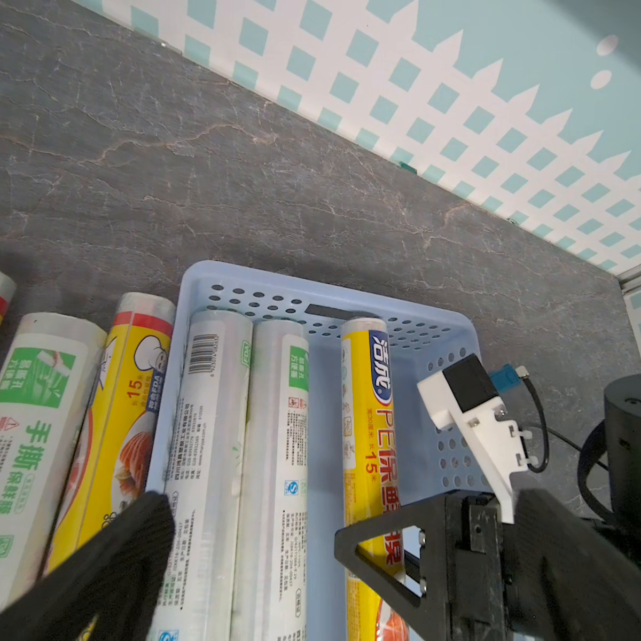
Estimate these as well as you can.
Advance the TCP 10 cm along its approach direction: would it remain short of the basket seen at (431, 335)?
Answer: Yes.
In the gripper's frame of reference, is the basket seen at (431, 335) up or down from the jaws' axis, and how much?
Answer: 8.7 cm down.
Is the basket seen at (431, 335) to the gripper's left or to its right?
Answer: right
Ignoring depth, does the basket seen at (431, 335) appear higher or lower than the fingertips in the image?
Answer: Higher.
